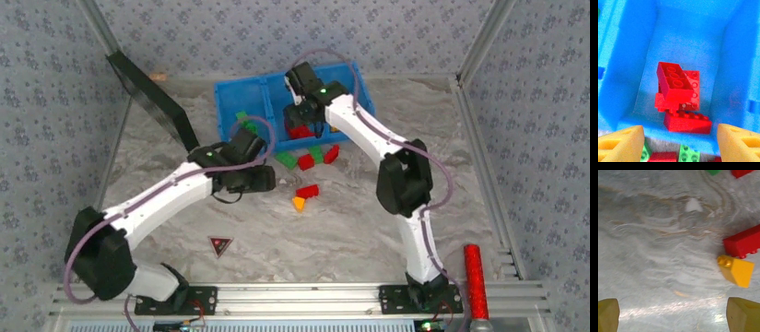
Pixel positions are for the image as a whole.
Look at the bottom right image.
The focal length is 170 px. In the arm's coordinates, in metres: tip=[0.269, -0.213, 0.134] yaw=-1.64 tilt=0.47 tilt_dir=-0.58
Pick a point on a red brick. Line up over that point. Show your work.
Red brick: pixel (752, 239)
Going straight down, the gripper lands at: (648, 268)
Error right in the picture ~ 0.118 m
Error up in the picture ~ 0.033 m
Picture right, in the arm's axes = (cos(yaw), sin(yaw)) = (cos(-1.64), sin(-1.64)) = (-0.069, -0.998)
Picture up, in the arm's axes = (-sin(yaw), cos(yaw)) = (0.998, -0.069)
Move = error right * picture right + error up * picture up = 0.118 * (-0.069, -0.998) + 0.033 * (0.998, -0.069) = (0.025, -0.120) m
New position = tip + move = (0.269, -0.213) + (0.025, -0.120) = (0.294, -0.333) m
Length of the move = sqrt(0.025**2 + (-0.120)**2) = 0.123 m
Lined up before the move (within 0.02 m)? 0.123 >= 0.02, so no
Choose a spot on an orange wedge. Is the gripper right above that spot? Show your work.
Orange wedge: pixel (737, 271)
Going straight down, the gripper lands at: (648, 268)
Error right in the picture ~ 0.099 m
Error up in the picture ~ -0.003 m
Picture right, in the arm's axes = (cos(yaw), sin(yaw)) = (cos(-1.64), sin(-1.64)) = (-0.069, -0.998)
Picture up, in the arm's axes = (-sin(yaw), cos(yaw)) = (0.998, -0.069)
Move = error right * picture right + error up * picture up = 0.099 * (-0.069, -0.998) + (-0.003) * (0.998, -0.069) = (-0.010, -0.099) m
New position = tip + move = (0.269, -0.213) + (-0.010, -0.099) = (0.259, -0.312) m
Length of the move = sqrt((-0.010)**2 + (-0.099)**2) = 0.100 m
Lined up (within 0.02 m)? 0.100 >= 0.02, so no
